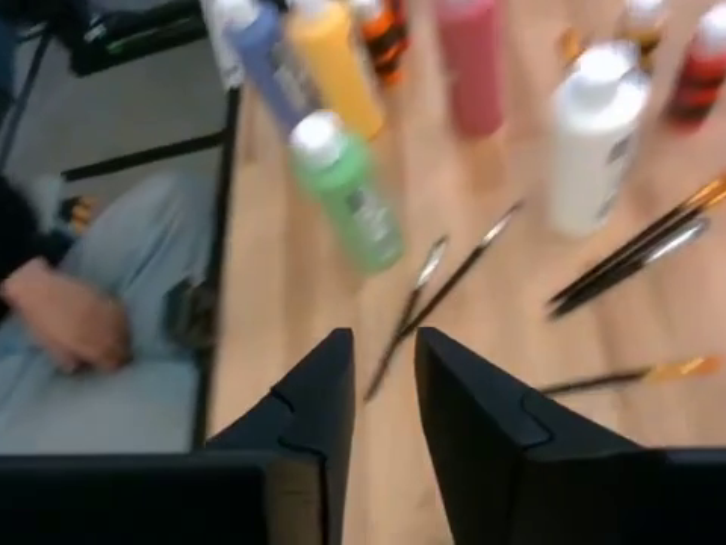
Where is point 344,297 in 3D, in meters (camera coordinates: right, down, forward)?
(-0.017, 0.022, 0.435)

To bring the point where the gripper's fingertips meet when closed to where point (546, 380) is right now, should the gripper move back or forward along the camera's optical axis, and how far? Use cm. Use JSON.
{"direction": "forward", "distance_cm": 25.2}

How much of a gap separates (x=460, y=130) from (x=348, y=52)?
0.433ft

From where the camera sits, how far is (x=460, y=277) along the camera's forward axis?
1.351 feet

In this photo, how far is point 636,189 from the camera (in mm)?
403

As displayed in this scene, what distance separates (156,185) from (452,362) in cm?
68.9

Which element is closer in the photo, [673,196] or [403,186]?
[673,196]

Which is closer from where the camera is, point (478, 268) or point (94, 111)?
point (478, 268)

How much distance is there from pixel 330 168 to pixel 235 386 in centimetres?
21.9

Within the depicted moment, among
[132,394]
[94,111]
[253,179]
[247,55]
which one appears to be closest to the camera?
[247,55]

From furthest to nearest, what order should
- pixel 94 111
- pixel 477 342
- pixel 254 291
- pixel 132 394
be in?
pixel 94 111 > pixel 132 394 > pixel 254 291 > pixel 477 342

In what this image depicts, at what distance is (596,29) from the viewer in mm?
480

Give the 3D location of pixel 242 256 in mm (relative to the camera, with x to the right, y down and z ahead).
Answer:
(-120, -16, 483)

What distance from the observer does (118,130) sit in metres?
1.932

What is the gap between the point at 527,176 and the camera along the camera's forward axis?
43.4 cm

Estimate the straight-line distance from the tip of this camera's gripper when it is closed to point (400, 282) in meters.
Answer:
0.317

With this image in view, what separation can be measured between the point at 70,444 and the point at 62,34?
54.4cm

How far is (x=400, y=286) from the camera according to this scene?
424 millimetres

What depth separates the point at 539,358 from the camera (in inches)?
14.57

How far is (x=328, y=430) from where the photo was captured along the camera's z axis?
0.063 meters

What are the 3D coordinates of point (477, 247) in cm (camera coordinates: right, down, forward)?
(9.6, -2.1, 41.5)

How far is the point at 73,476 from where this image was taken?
3.3 cm

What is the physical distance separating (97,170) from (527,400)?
6.978ft

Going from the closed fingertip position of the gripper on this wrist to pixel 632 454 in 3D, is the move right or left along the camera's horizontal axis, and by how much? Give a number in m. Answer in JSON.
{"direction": "right", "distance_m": 0.017}

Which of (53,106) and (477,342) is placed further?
(53,106)

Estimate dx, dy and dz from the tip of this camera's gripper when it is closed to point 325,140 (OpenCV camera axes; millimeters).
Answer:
(-30, -100, 194)

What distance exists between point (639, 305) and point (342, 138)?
0.249m
